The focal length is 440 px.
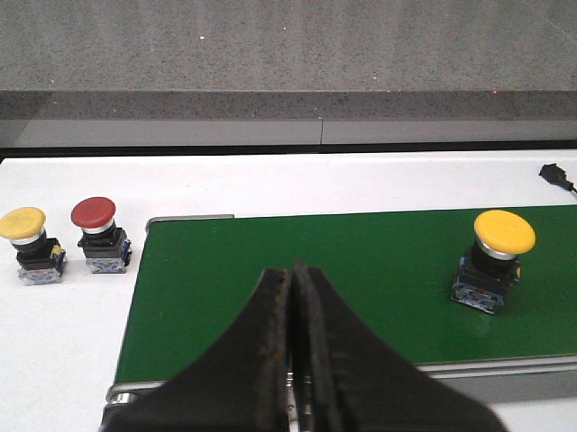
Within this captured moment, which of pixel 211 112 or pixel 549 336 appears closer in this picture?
pixel 549 336

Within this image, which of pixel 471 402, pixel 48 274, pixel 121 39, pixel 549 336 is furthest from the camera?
pixel 121 39

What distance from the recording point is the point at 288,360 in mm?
103

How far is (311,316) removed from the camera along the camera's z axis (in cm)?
9.1

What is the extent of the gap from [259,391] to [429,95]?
1.740ft

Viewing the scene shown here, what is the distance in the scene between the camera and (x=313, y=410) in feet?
0.26

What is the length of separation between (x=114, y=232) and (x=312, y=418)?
386 millimetres

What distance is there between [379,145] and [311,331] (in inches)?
21.46

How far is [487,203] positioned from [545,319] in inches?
8.61

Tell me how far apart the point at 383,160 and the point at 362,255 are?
241mm

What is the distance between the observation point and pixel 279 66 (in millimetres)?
575

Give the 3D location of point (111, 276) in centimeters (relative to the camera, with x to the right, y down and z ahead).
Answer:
(-17.8, 8.1, 44.4)

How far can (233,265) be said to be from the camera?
36.8 cm

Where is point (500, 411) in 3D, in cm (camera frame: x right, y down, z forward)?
(16.6, 16.9, 34.9)

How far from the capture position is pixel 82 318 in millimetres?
407

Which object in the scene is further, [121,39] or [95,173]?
[121,39]

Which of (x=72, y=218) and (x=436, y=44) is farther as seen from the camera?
(x=436, y=44)

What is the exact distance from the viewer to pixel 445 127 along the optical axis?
0.59 m

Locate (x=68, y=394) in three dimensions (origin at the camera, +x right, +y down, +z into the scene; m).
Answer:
(-0.176, 0.158, 0.355)

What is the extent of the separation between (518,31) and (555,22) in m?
0.08

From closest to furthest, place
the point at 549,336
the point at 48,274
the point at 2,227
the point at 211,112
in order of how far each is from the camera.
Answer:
the point at 549,336
the point at 2,227
the point at 48,274
the point at 211,112

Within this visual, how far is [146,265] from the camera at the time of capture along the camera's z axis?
36.7 cm

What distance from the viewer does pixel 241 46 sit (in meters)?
0.62
